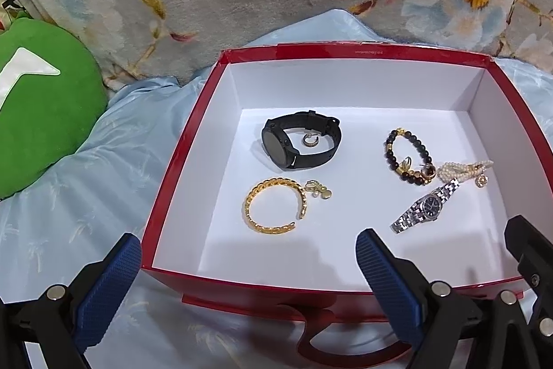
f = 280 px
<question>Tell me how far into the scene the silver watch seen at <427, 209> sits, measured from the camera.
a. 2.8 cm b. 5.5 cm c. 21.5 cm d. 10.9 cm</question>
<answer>c.</answer>
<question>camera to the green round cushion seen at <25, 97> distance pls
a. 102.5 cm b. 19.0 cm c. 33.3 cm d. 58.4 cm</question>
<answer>c.</answer>
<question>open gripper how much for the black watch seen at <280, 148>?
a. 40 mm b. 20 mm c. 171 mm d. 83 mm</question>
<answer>d.</answer>
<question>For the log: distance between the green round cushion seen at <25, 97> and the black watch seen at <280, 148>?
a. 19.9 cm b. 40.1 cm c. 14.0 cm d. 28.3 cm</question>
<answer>b.</answer>
